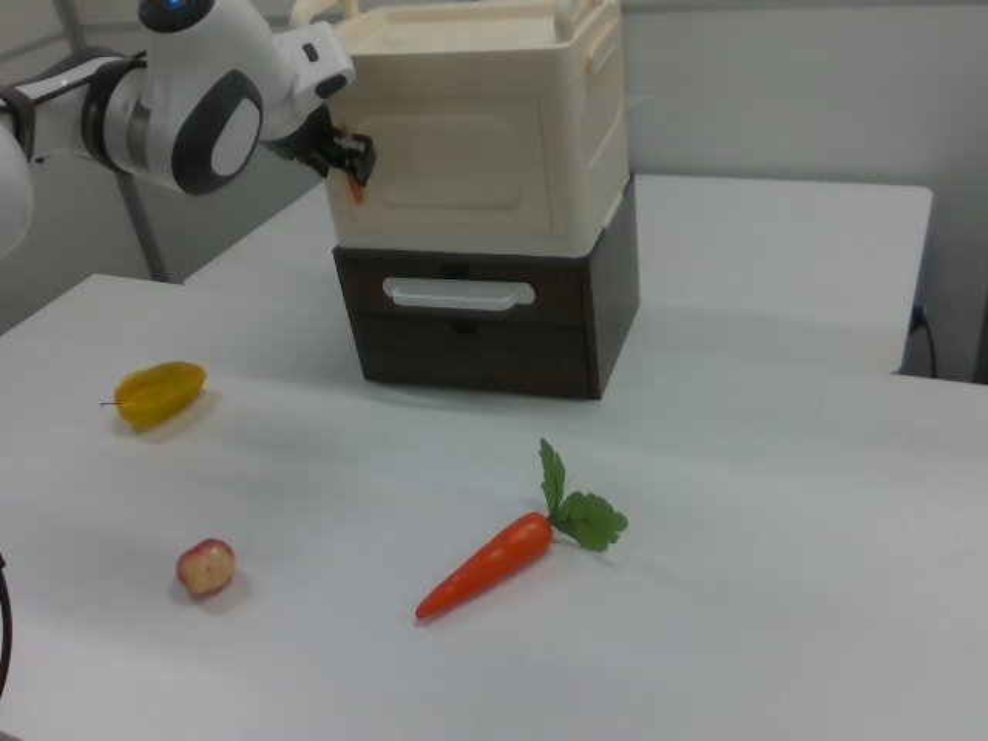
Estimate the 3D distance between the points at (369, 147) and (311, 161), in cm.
10.6
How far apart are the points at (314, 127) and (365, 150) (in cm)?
6.7
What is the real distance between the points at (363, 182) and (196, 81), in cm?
32.5
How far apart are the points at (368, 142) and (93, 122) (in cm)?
28.6
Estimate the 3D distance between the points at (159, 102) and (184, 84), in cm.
2.8
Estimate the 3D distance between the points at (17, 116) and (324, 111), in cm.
30.5
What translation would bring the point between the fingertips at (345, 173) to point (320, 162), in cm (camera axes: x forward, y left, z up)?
-0.7, 2.8, 1.1
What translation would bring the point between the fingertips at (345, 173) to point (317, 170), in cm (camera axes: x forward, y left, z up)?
-0.9, 3.1, 0.2
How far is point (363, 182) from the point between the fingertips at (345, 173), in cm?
3.4
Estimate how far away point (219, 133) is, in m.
0.80
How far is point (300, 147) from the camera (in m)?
0.96
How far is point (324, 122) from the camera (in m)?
0.97
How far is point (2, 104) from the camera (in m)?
0.74
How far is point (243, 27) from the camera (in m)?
0.80
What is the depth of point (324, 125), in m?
0.97
